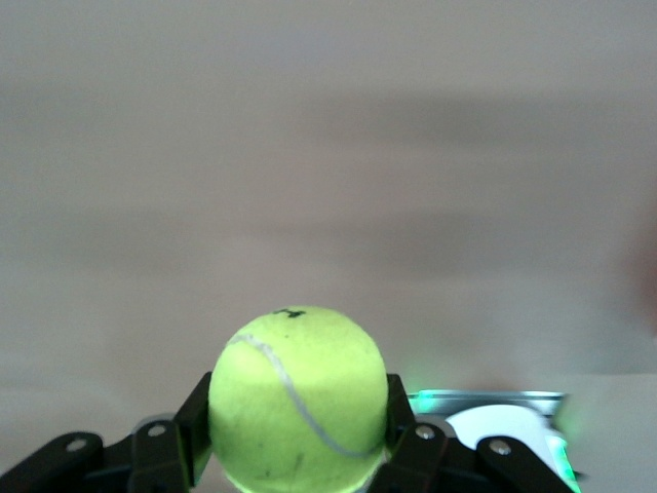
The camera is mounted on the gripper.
<question>Which object, the tennis ball at (x=298, y=395) or the spot at pixel (x=371, y=211), has more distance to the camera? Tell me briefly.</question>
<answer>I think the spot at pixel (x=371, y=211).</answer>
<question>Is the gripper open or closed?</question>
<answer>The gripper is partly open, with its fingers around a ball.</answer>
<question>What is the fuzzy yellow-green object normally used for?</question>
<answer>It is normally used for playing tennis.</answer>
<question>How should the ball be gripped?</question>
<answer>Hold it around its middle from both sides, firmly enough that it doesn't slip or roll away.</answer>
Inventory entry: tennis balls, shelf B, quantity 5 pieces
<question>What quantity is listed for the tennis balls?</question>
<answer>The listed quantity is 5 pieces.</answer>
